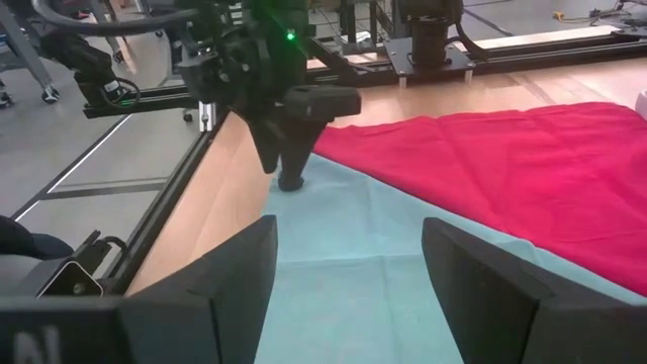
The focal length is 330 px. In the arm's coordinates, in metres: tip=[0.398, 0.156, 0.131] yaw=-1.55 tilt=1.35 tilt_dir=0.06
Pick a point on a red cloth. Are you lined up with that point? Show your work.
Red cloth: at (516, 173)
Going straight down, the gripper lands: below the picture
Offset right in the picture ≈ 0.167 m
Offset up in the picture ≈ 0.202 m
Picture right, in the arm's axes = (cos(yaw), sin(yaw)) = (cos(-1.55), sin(-1.55)) = (0.021, -1.000)
Picture up, in the arm's axes = (-sin(yaw), cos(yaw)) = (1.000, 0.021)
Move = offset right × picture right + offset up × picture up = 0.167 × (0.021, -1.000) + 0.202 × (1.000, 0.021) = (0.206, -0.163) m
Goal = tip + move = (0.398, 0.156) + (0.206, -0.163) = (0.604, -0.007) m
Distance to move = √(0.206² + (-0.163)²) = 0.263 m
Lined up (within 0.02 m)? 0.263 ≥ 0.02, so no
